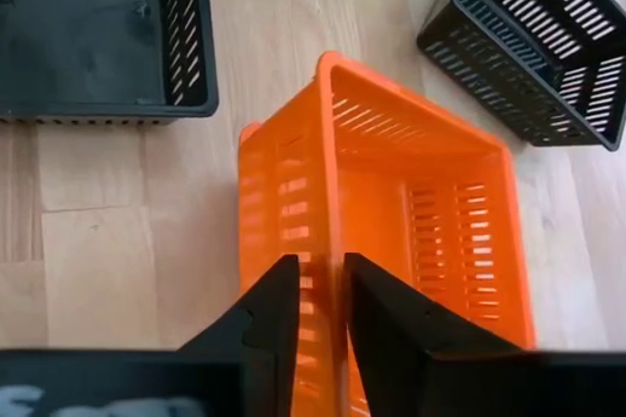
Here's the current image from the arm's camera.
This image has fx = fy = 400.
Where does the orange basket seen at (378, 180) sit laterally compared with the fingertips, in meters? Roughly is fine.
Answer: 0.05 meters to the right.
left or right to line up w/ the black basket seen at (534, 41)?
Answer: Right.
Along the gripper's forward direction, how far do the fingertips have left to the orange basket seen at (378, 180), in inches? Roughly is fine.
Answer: 5 inches.
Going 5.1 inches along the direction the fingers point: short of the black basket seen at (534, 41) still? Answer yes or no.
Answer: Yes.
